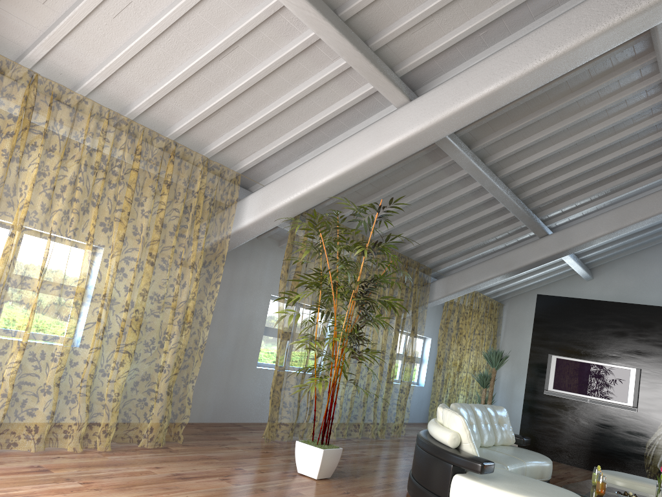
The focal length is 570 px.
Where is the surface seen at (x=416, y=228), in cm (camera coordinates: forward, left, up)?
(778, -115, 27)

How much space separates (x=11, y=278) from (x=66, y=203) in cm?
167

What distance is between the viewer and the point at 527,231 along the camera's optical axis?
864cm

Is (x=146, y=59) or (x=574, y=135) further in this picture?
(x=574, y=135)

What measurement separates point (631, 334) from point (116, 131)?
893cm

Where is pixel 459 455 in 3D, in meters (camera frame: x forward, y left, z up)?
(4.25, -0.95, -1.53)

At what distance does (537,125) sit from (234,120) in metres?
3.21

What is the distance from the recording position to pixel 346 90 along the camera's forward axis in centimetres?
498

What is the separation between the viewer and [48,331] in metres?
9.44

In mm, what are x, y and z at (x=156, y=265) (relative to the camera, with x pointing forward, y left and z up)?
(9168, 2786, -274)

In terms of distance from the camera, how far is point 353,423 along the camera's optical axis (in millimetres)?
10947

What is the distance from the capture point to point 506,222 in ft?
27.1

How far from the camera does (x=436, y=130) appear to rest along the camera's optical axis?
4757mm

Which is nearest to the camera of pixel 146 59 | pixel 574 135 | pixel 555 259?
pixel 146 59

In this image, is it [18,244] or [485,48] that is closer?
[485,48]

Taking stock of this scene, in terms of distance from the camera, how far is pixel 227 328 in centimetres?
673

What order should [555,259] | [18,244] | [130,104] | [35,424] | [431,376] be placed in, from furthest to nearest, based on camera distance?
[431,376] > [18,244] > [35,424] > [555,259] > [130,104]

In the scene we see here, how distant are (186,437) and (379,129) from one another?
3.43 meters

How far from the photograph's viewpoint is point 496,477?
4.34m

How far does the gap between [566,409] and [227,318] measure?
572cm

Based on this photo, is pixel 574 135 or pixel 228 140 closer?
pixel 228 140

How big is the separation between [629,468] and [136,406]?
24.8 ft

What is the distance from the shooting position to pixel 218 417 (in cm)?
670
